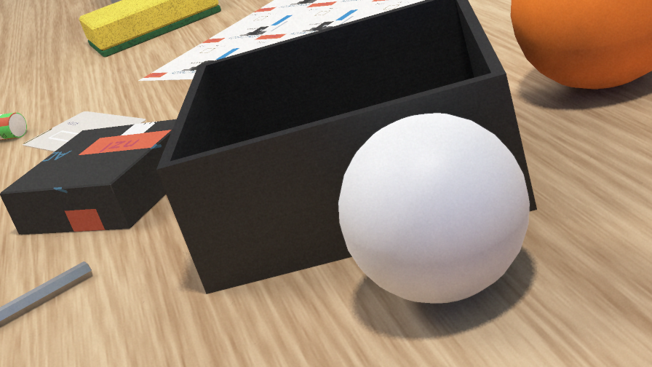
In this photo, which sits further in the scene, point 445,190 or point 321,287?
point 321,287

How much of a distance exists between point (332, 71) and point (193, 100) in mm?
84

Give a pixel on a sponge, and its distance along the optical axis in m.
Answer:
[140,21], 0.848 m

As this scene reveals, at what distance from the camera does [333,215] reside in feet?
1.279

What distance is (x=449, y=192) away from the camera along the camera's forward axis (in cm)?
30.9

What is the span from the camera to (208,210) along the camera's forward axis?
38.9cm

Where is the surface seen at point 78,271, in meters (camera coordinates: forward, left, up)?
(0.450, 0.115, -0.041)

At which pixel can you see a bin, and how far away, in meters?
[302,169], 0.382 meters

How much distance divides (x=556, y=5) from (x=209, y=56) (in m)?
0.364

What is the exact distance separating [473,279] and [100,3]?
86.0cm

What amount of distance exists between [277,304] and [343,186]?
0.069m

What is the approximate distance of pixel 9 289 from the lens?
18.42 inches

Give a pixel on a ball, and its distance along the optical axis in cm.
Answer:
(434,208), 30.9 cm

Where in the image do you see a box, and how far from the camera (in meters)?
(92,181), 0.490 meters

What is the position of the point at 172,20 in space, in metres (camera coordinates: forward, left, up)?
(0.859, 0.136, 0.145)

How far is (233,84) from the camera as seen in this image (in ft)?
1.647

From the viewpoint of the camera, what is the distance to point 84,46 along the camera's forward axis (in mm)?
913

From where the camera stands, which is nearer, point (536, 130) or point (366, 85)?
point (536, 130)

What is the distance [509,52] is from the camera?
1.839 ft

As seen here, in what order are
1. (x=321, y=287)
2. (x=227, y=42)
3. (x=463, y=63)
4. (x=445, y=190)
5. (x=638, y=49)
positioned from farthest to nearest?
(x=227, y=42) > (x=463, y=63) > (x=638, y=49) > (x=321, y=287) > (x=445, y=190)

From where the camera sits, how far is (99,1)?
1102 mm
